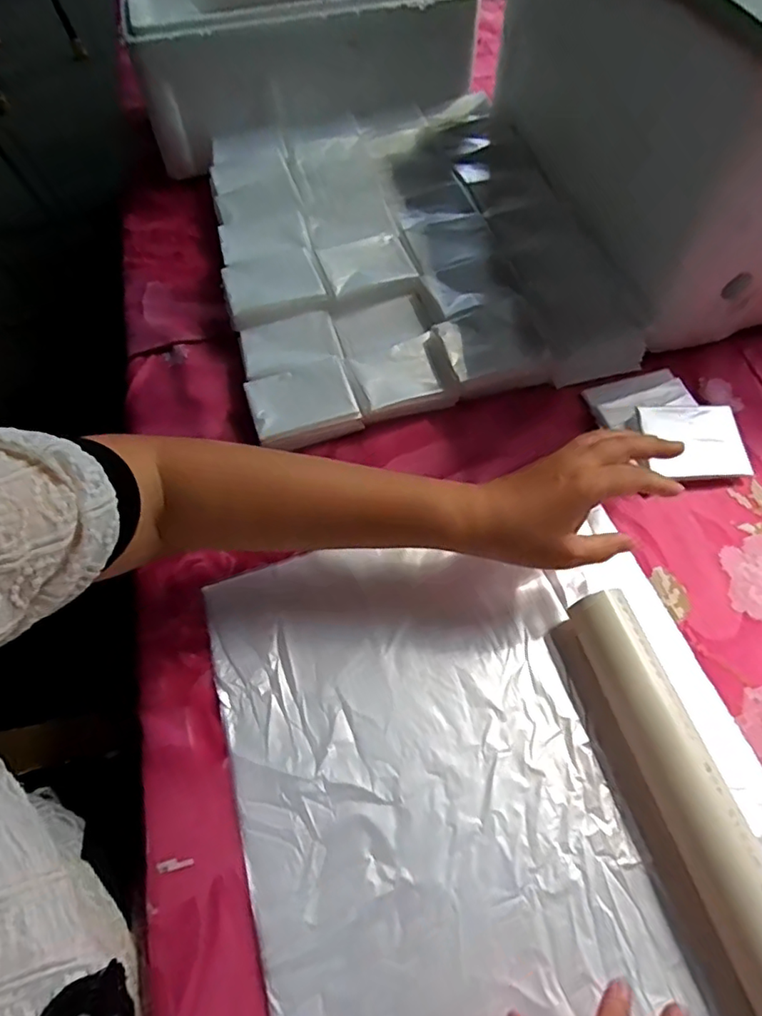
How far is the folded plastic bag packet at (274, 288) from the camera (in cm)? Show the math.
Edges: (226, 300), (319, 273)
Real span ≈ 9.2 cm
Span in the image = √((319 - 226)² + (300 - 273)²) = 97 px
Focal length ≈ 570 px
Depth = focal length × real span / span in the image = 570 × 9.2 / 97 = 54.1 cm
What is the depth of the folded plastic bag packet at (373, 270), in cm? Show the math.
Edges: (324, 275), (407, 253)
Real span ≈ 8.4 cm
Span in the image = √((407 - 324)² + (275 - 253)²) = 86 px
Depth = focal length × real span / span in the image = 570 × 8.4 / 86 = 55.7 cm
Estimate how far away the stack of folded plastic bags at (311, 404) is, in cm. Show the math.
Edges: (253, 422), (353, 393)
Real span ≈ 9.1 cm
Span in the image = √((353 - 253)² + (422 - 393)²) = 104 px
Depth = focal length × real span / span in the image = 570 × 9.1 / 104 = 49.9 cm
